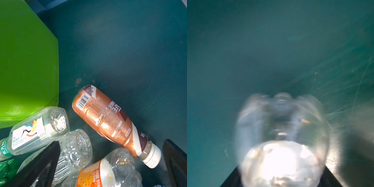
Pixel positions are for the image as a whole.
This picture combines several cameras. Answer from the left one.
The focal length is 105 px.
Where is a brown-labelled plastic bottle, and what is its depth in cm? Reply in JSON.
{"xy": [103, 118], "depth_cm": 16.6}
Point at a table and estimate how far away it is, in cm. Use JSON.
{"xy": [152, 64], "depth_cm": 22.9}
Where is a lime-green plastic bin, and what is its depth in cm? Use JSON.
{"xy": [6, 64], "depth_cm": 15.3}
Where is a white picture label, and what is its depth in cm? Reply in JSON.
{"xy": [34, 131], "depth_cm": 18.5}
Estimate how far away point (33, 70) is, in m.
0.198
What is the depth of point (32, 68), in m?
0.198
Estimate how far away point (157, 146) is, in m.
0.186
